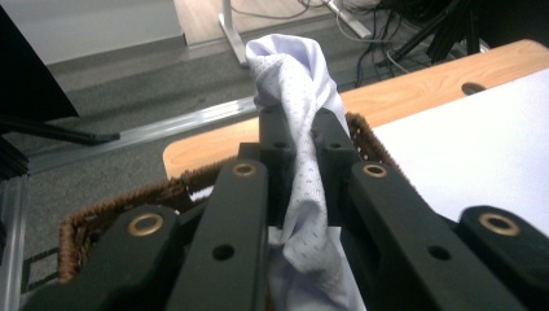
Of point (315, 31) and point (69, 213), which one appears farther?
point (315, 31)

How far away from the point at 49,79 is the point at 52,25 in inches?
18.58

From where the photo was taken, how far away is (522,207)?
0.352m

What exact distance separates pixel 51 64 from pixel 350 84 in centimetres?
146.3

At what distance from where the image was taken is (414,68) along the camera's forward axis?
1499 millimetres

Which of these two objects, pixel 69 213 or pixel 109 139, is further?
pixel 109 139

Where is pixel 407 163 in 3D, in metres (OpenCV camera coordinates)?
(0.182, 0.011, 0.385)

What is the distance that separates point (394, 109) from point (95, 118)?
4.148 ft

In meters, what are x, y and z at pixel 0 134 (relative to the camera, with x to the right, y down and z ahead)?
(-0.934, -0.074, 0.952)

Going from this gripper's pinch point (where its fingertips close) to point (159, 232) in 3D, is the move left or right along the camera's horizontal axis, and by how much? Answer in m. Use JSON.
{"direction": "left", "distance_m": 0.029}

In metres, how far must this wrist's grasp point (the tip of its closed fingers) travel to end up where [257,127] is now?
0.339

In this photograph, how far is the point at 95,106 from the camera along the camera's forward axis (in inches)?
50.38

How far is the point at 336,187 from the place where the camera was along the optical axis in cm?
8.9

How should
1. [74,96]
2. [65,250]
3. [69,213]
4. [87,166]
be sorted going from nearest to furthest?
[65,250]
[69,213]
[87,166]
[74,96]

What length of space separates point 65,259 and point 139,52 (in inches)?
60.59

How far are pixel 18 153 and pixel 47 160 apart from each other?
0.284ft

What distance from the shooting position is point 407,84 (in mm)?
515

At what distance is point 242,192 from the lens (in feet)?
0.230

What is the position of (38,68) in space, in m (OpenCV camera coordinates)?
(-0.763, -0.283, 0.900)

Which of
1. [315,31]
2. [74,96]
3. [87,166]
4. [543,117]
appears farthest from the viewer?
[315,31]

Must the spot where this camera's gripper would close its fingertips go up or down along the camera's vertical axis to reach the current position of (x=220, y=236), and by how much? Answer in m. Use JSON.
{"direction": "down", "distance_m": 0.021}

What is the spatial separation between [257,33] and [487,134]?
1.484 meters

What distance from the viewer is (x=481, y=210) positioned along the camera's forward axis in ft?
0.214

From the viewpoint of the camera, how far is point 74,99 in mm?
1301

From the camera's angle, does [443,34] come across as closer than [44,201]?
No

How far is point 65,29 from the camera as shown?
1253 millimetres

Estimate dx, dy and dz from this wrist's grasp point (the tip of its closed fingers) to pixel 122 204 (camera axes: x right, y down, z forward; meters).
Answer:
(-0.121, 0.042, 0.107)
